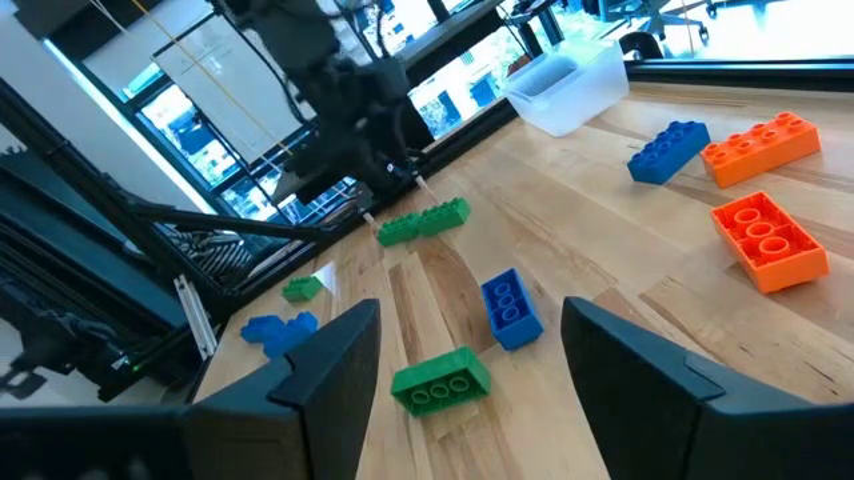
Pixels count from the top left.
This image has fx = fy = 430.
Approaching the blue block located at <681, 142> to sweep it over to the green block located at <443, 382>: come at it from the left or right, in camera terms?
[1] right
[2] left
1
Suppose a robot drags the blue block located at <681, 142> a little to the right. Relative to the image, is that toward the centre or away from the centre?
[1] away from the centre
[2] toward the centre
1
